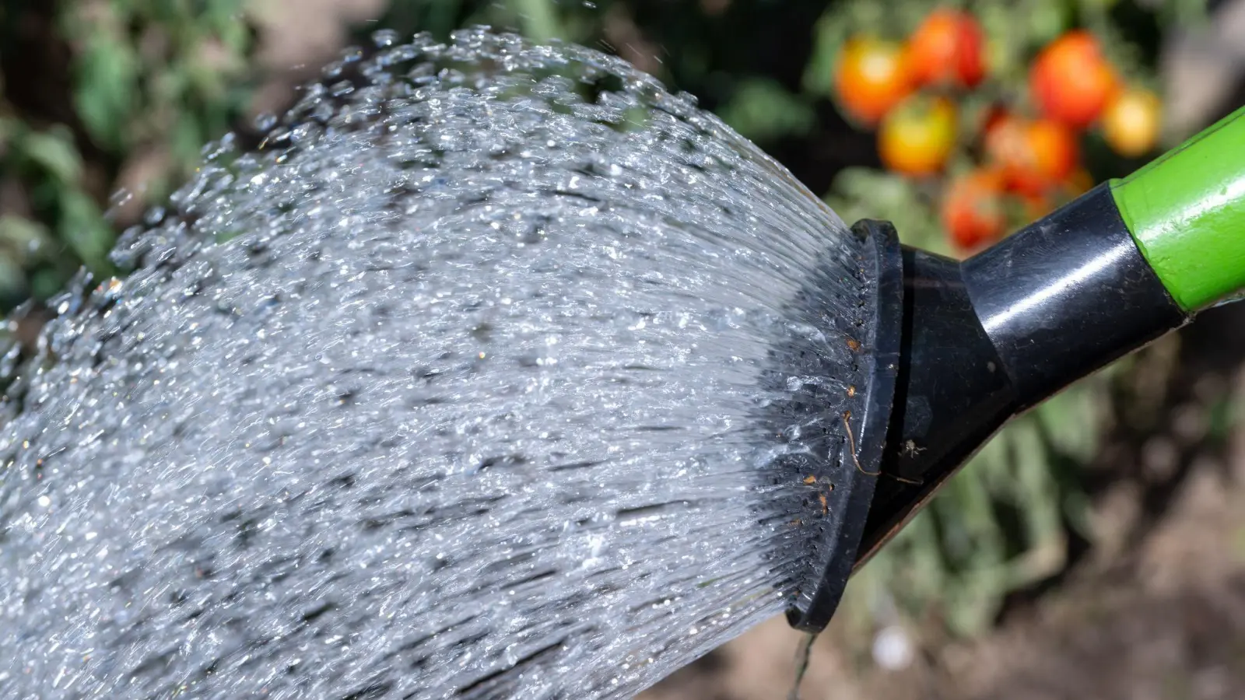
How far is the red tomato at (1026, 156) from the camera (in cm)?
139.7
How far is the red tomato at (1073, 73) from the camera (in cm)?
140.9
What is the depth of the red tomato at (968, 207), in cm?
138.8
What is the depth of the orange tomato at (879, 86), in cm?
142.7
